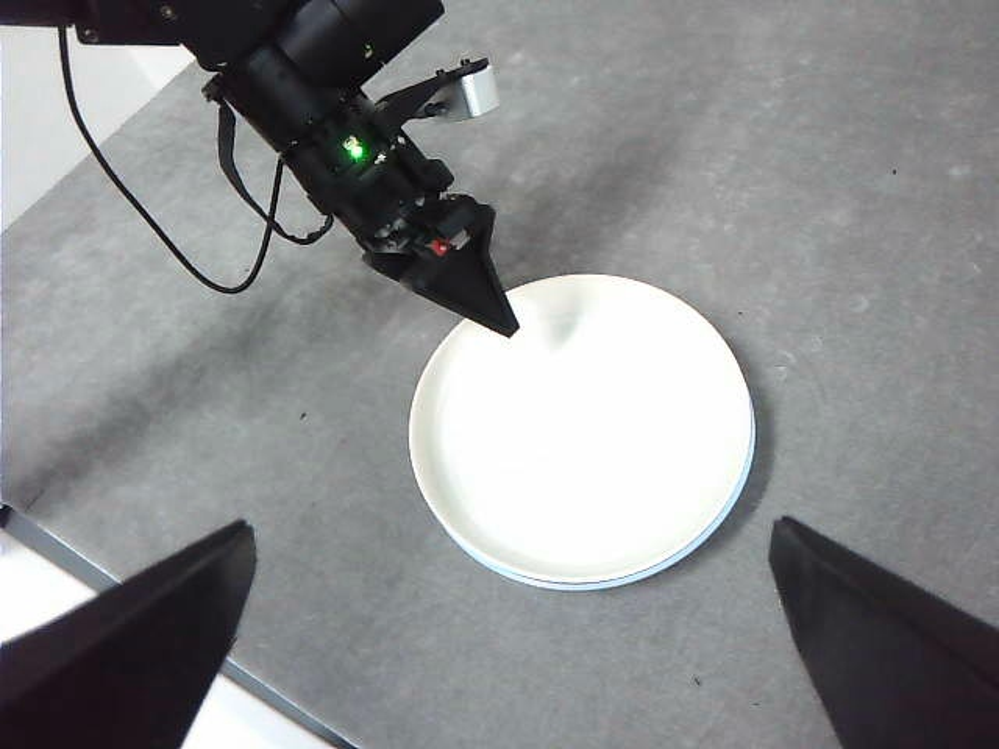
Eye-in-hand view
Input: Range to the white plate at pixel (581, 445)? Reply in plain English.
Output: Seen from the camera, the white plate lies at a depth of 43.8 centimeters.
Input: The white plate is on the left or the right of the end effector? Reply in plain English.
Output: Horizontally, the white plate is offset from the gripper to the right.
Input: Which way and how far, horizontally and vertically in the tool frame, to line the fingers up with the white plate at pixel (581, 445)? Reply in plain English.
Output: To line the gripper up with the white plate at pixel (581, 445) in its own frame, it should move 4.3 centimeters right and 12.9 centimeters down.
